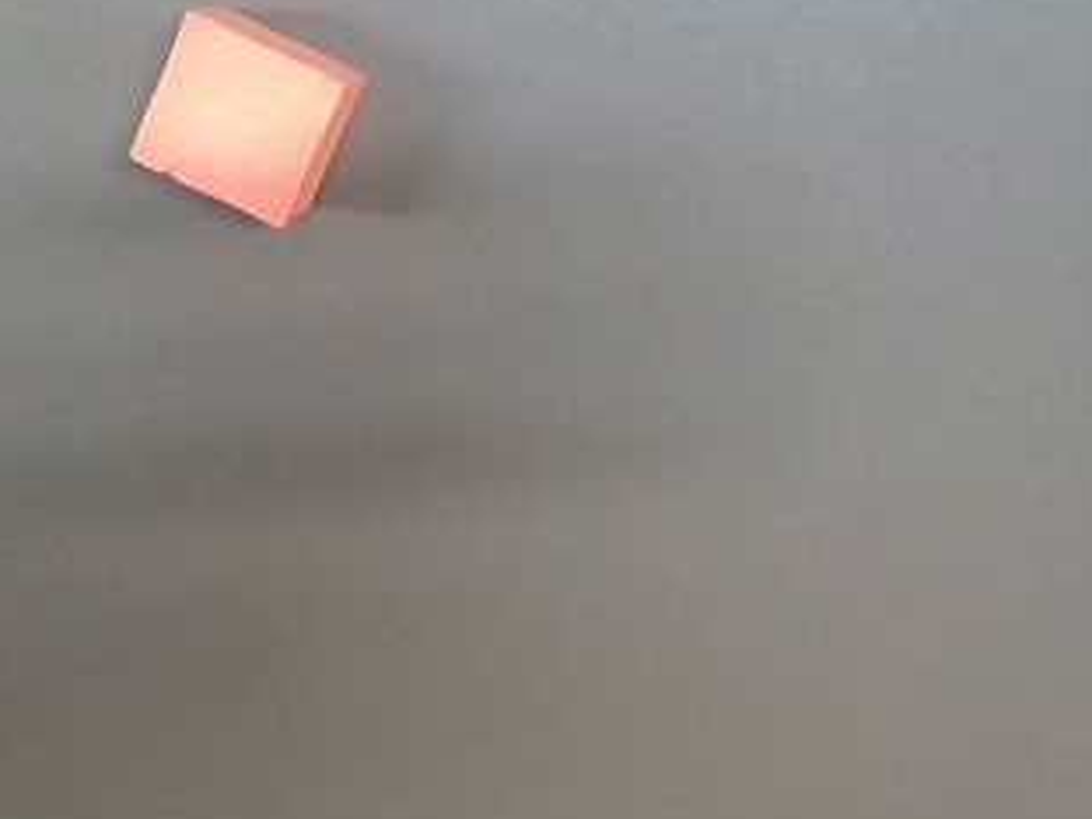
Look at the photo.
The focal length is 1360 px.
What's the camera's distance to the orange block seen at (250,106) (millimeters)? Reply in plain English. The camera is separated from the orange block seen at (250,106) by 489 mm.
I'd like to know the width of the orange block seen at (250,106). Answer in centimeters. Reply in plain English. The width of the orange block seen at (250,106) is 6.7 cm.
